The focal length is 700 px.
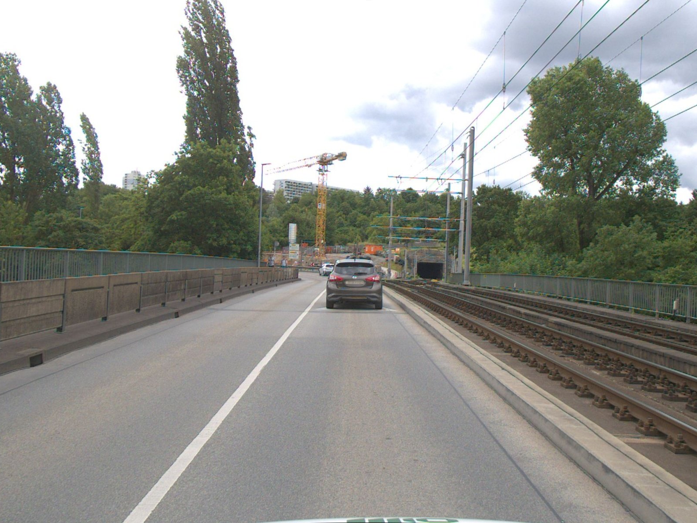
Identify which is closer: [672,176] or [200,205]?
[200,205]

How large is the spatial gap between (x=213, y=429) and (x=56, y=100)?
7376 cm

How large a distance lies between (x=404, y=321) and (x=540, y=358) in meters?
6.64

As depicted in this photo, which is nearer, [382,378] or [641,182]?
[382,378]

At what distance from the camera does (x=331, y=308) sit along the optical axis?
21602mm

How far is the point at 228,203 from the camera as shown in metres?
52.9

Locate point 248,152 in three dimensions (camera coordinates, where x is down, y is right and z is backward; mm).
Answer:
(-10604, -10167, -71788)

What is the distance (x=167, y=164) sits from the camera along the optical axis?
182 feet

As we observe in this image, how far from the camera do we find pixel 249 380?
344 inches

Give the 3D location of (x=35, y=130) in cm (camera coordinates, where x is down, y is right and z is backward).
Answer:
(-1180, -2975, -6747)

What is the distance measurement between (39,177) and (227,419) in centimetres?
6915

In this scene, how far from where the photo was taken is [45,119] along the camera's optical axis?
229 ft

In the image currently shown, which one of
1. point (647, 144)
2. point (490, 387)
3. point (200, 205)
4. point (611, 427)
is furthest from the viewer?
point (647, 144)

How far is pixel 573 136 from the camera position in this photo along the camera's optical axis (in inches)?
2989

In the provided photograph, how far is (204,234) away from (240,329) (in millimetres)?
41523

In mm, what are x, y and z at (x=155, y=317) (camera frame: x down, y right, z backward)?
(1154, -4199, -15454)

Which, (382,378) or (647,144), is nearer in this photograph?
(382,378)

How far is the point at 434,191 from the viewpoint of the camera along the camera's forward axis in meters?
66.8

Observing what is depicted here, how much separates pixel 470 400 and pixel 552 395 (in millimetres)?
872

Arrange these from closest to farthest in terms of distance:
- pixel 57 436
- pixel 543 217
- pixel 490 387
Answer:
pixel 57 436 < pixel 490 387 < pixel 543 217

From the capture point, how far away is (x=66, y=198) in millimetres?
73036

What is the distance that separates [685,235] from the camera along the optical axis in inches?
2516

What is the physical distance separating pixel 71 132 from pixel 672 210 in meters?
62.8
